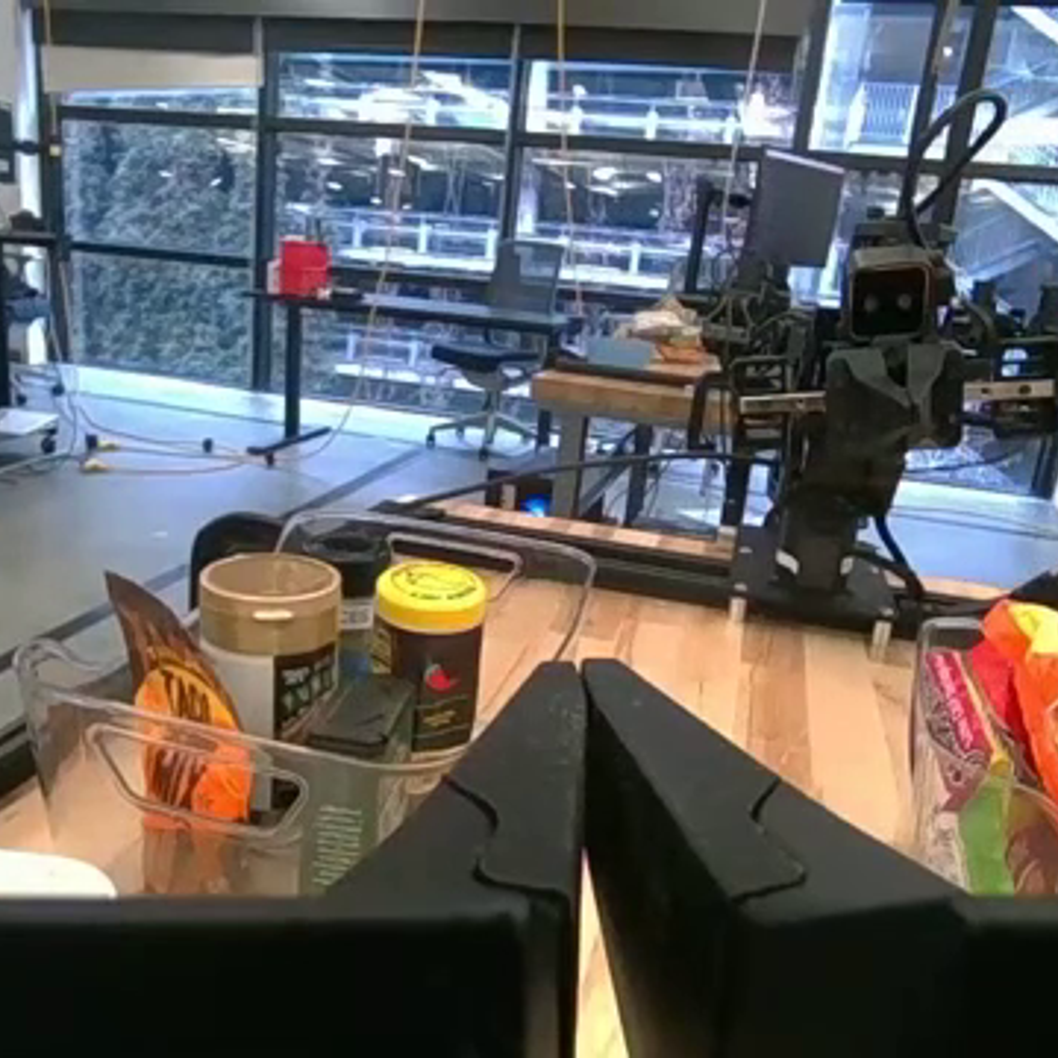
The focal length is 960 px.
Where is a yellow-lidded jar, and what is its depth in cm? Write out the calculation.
Position in the image: (433, 598)
Edges: (375, 654), (481, 662)
Size in pixels = sqrt((481 - 375)**2 + (662 - 654)**2) = 106 px
True size ~ 4.6 cm
Distance from the camera = focal length * true size / size in pixels = 960 * 4.6 / 106 = 41.7 cm
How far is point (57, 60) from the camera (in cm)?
486.3
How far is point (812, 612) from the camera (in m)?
0.723
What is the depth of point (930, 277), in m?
0.550
